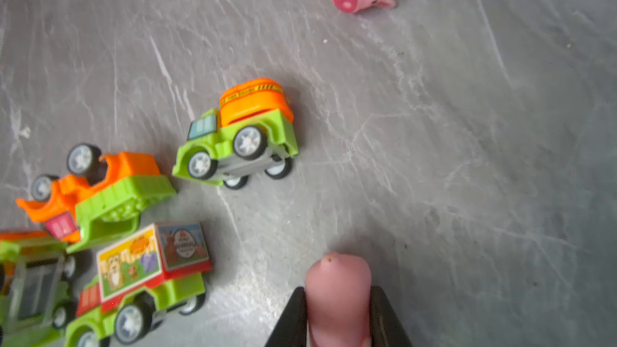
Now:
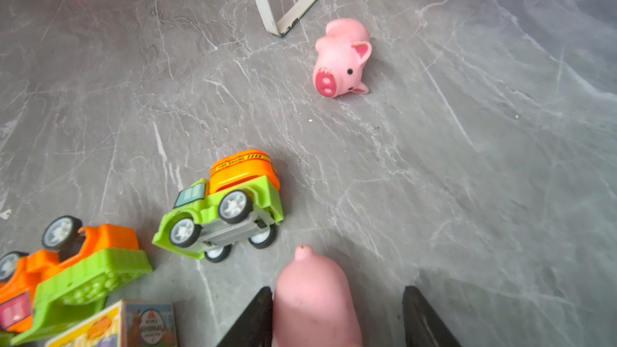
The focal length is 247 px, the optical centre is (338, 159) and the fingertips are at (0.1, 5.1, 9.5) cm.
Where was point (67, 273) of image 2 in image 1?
[99, 196]
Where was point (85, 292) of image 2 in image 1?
[120, 212]
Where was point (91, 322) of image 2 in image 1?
[131, 239]
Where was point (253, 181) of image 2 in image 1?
[266, 115]
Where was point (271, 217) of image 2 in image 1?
[286, 151]
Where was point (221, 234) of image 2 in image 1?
[238, 167]
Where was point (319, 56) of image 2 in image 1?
out of view
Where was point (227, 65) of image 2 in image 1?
out of view
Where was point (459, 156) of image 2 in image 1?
[490, 93]
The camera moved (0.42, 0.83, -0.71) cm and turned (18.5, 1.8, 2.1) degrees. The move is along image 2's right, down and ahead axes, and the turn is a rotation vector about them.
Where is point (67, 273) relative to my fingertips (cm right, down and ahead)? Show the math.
In image 1: (99, 196)
Lens distortion: small, but non-square pixels can throw off triangulation
Depth by eye ≈ 9.8 cm
Right of the camera ≈ -10.8 cm
Down from the camera ≈ 4.2 cm
From the fingertips = (right, down, depth) − fingertips = (-10.8, 4.2, 9.8) − (0.1, 5.1, 9.5) = (-10.9, -0.9, 0.3) cm
Between the fingers? no
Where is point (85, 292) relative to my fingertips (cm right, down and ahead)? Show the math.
In image 1: (120, 212)
Lens distortion: small, but non-square pixels can throw off triangulation
Depth by eye ≈ 10.1 cm
Right of the camera ≈ -10.4 cm
Down from the camera ≈ 5.1 cm
From the fingertips = (right, down, depth) − fingertips = (-10.4, 5.1, 10.1) − (0.1, 5.1, 9.5) = (-10.5, 0.0, 0.6) cm
Between the fingers? no
